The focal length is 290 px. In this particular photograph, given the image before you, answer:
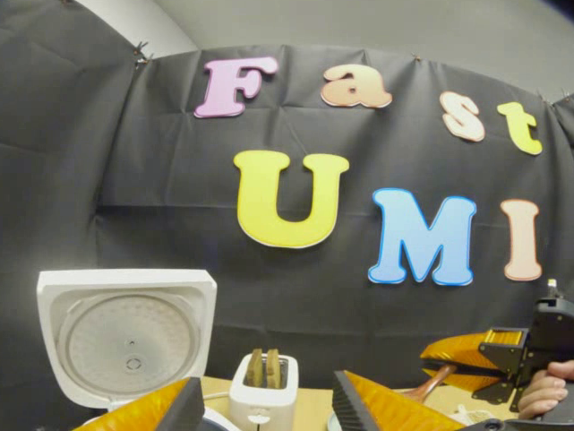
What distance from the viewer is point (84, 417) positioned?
57.0 cm

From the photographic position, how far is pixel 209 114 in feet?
3.204

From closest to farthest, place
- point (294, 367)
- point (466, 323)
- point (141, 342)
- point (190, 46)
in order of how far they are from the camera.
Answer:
point (141, 342) < point (294, 367) < point (466, 323) < point (190, 46)

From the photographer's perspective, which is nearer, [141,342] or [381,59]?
[141,342]

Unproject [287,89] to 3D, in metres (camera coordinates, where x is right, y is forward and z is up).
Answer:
(0.009, 0.974, 0.537)

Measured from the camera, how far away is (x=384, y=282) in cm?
80.9

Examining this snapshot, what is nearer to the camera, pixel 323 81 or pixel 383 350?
pixel 383 350

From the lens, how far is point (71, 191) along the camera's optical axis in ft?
2.460

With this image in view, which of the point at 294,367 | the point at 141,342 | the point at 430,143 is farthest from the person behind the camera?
the point at 430,143

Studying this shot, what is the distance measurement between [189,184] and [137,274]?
0.616 m

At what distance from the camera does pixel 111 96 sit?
910 millimetres

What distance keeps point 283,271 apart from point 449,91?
1011 mm

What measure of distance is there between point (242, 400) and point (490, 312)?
86.3cm

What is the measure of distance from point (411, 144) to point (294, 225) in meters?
0.511

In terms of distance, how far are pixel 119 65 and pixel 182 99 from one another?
39.1 cm

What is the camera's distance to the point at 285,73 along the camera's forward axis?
3.263 ft

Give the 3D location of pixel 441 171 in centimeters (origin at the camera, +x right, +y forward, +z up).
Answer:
(52.2, 86.1, 18.5)

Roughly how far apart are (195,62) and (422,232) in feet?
3.832

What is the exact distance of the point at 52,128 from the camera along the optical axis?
25.93 inches

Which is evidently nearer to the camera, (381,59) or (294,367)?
(294,367)

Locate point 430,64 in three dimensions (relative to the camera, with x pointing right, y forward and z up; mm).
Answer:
(604, 933, 745)

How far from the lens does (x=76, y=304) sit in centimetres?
25.1

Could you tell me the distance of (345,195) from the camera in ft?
2.864
